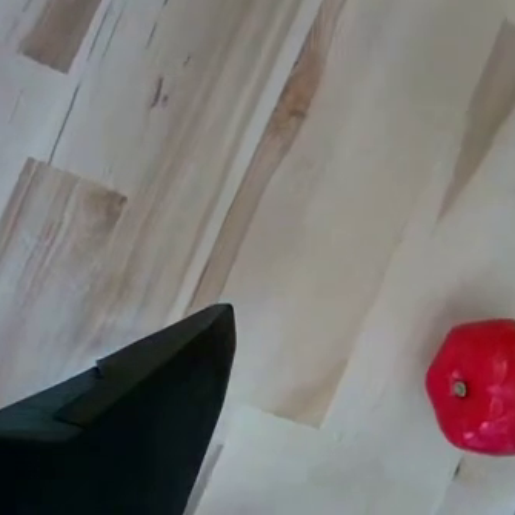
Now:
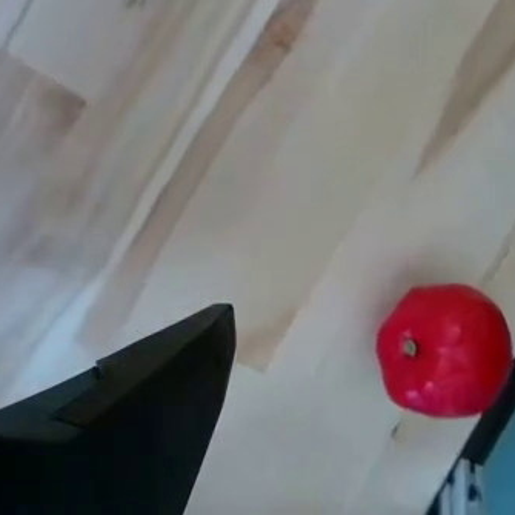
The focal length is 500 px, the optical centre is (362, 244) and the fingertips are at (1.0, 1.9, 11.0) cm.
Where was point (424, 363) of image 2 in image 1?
[476, 402]
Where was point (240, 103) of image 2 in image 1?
[266, 174]
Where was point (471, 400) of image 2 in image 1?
out of view
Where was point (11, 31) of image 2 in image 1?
[54, 147]
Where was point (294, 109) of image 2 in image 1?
[317, 171]
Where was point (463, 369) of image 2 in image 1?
out of view
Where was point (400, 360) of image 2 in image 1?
[452, 401]
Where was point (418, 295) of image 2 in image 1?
[461, 334]
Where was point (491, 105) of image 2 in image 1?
[505, 138]
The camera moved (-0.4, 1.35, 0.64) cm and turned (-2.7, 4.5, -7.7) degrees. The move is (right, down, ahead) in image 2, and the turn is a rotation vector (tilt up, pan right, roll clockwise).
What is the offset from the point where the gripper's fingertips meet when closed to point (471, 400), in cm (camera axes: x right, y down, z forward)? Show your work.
In image 1: out of view, so can't triangulate
Depth by eye ≈ 22.7 cm
Right of the camera = (x - centre x) * depth / focal length = (471 - 362) * 22.7 / 500 = 4.9 cm
Down from the camera = (y - centre y) * depth / focal length = (400 - 244) * 22.7 / 500 = 7.1 cm
Offset = (right, down, depth) - fingertips = (4.9, 7.1, 22.7) - (1.0, 1.9, 11.0) = (3.9, 5.2, 11.7) cm
Is that point where the fingertips would close? no
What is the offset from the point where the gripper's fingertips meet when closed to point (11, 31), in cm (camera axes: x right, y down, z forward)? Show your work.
In image 1: (54, 147)
Lens distortion: small
With the camera's turn undone = (54, 147) rotated by (2.7, -4.5, 7.7) degrees = (11, 70)
Disparity in y = 70 - 31 = 39 px
Pixels from centre = 70 - 244 = -174 px
Depth = (focal length * move down - pixels from centre * move ahead) / disparity = (500 * 1.35 - (-174) * 0.64) / 39 = (675 - (-111.36)) / 39 = 786.36 / 39 = 20.2 cm
Right of the camera ≈ -14.4 cm
Down from the camera ≈ -8.7 cm
Offset = (right, down, depth) - fingertips = (-14.4, -8.7, 20.2) - (1.0, 1.9, 11.0) = (-15.4, -10.6, 9.2) cm
Is that point where the fingertips would close? no
